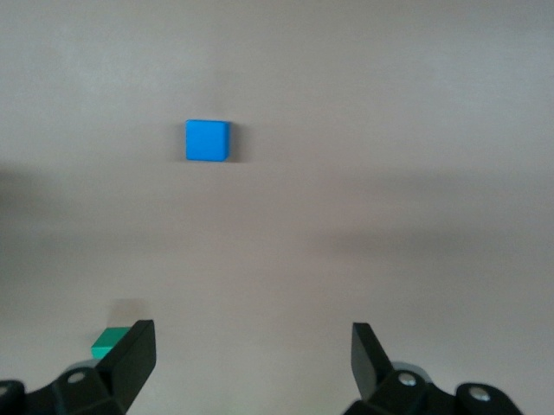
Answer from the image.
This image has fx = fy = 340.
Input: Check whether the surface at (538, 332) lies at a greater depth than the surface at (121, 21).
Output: yep
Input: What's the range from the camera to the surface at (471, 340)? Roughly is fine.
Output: 550 millimetres
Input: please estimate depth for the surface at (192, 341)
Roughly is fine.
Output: 549 millimetres
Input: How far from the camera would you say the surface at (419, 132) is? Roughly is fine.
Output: 454 millimetres
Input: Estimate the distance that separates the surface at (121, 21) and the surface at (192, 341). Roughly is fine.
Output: 476 millimetres
